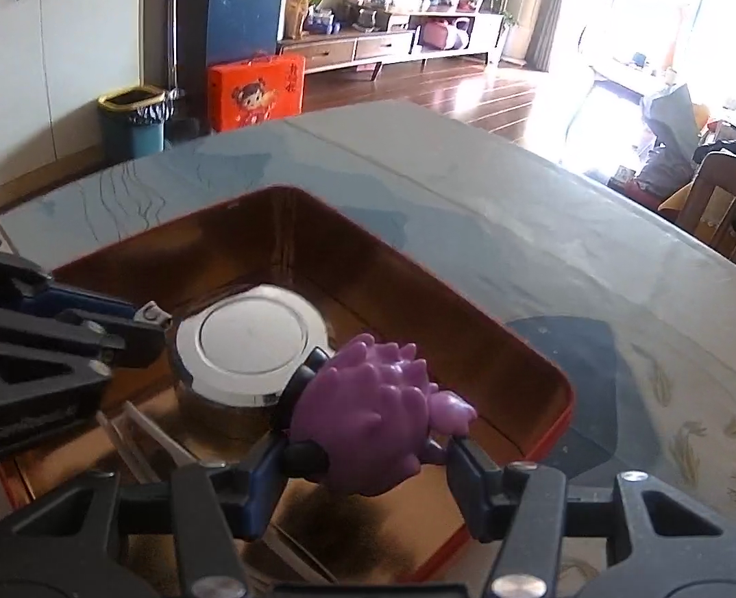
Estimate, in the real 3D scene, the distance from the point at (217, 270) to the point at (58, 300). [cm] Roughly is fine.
Estimated: 12 cm.
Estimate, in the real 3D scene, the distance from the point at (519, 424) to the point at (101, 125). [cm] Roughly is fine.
Estimated: 201 cm.
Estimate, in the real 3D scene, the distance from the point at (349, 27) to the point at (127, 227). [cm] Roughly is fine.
Estimated: 289 cm.
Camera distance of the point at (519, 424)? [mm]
215 mm, roughly.
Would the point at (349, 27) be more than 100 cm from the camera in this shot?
Yes
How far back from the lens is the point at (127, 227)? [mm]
Around 325 mm.
